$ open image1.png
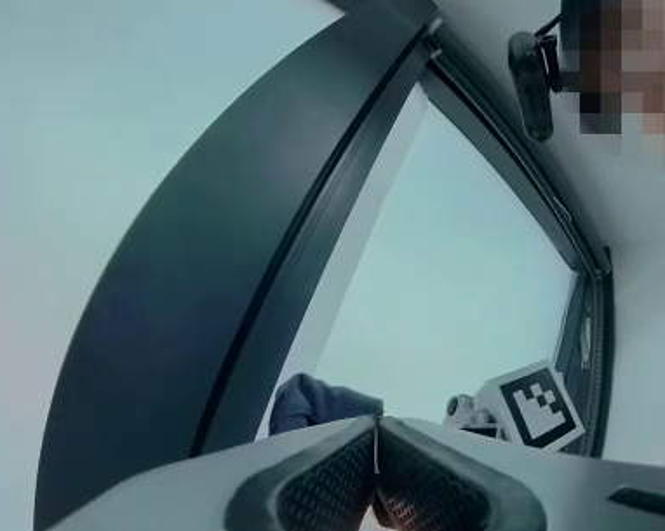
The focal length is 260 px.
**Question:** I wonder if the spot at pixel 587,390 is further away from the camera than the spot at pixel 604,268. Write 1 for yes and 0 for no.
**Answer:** 0

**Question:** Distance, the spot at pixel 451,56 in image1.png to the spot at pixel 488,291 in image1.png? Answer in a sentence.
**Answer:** As the crow flies, the spot at pixel 451,56 in image1.png to the spot at pixel 488,291 in image1.png is 45.0 cm.

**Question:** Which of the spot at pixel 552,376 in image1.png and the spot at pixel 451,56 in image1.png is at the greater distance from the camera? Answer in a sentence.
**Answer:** Of the pair the spot at pixel 552,376 in image1.png and the spot at pixel 451,56 in image1.png, the one farther out is the spot at pixel 451,56 in image1.png.

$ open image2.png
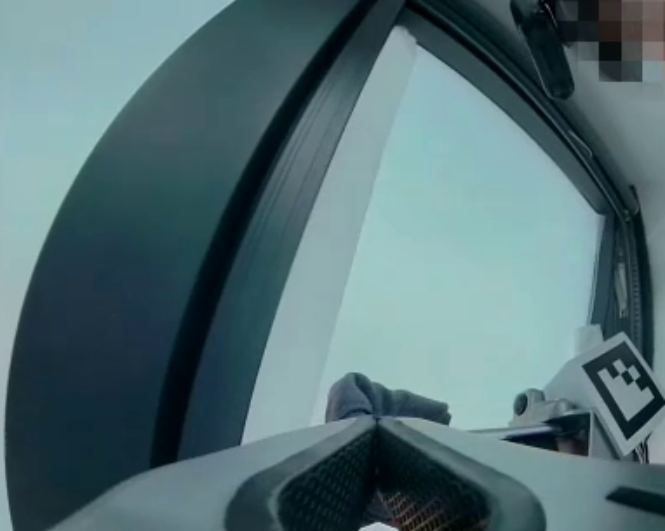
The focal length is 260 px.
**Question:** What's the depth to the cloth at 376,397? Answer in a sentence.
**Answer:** In this image, the depth of the cloth at 376,397 is roughly 15.1 cm.

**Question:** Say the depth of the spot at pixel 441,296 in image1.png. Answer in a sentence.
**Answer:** Looking through the camera, the spot at pixel 441,296 in image1.png is about 44.5 cm away.

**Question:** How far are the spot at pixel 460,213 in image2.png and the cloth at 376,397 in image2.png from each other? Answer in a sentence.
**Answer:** distance from the spot at pixel 460,213 in image2.png to the cloth at 376,397 in image2.png is roughly 35.9 cm

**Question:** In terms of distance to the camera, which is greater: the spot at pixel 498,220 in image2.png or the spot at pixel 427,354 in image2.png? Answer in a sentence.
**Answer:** For the spot at pixel 498,220 in image2.png versus the spot at pixel 427,354 in image2.png, the deeper object is the spot at pixel 498,220 in image2.png.

